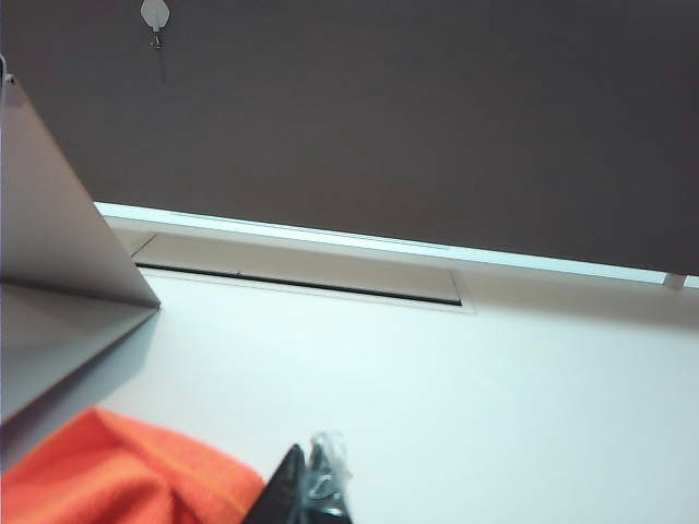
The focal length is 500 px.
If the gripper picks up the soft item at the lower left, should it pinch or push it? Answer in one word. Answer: Pinch
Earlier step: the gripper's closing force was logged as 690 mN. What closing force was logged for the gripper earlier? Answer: The logged closing force was 690 mN.
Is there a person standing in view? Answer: No, nobody is visible.
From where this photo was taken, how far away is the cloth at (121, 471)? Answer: approx. 229 millimetres
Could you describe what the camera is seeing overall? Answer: The view shows a pale wall or surface with a large dark area above it and a bright strip running between them. Grey angled panels stand at the left, and a bright orange fabric sits in the lower left corner. Dark and shiny gripper tips poke in at the bottom.
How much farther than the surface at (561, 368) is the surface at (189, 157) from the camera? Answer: approx. 154 millimetres
